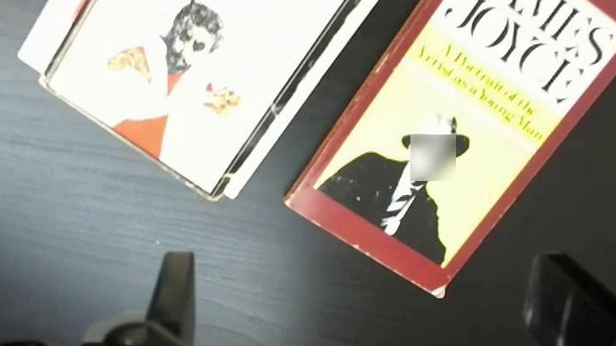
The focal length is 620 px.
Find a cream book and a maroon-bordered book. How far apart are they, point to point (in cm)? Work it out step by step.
Cream book: pixel (251, 14), depth ≈ 31.8 cm
Maroon-bordered book: pixel (472, 107), depth ≈ 32.9 cm
Offset in the image plane ≈ 12.6 cm
Depth offset = 32.9 − 31.8 = 1.1 cm
Straight-line distance = √(offset in the image plane² + depth offset²) = √(12.6² + 1.1²) = 12.6 cm
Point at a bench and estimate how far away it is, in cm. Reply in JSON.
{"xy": [290, 303], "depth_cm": 37.6}
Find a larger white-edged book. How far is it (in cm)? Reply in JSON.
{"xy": [65, 1], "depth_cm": 31.8}
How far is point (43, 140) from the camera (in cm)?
34.1
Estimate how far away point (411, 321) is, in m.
0.382
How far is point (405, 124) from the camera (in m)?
0.332
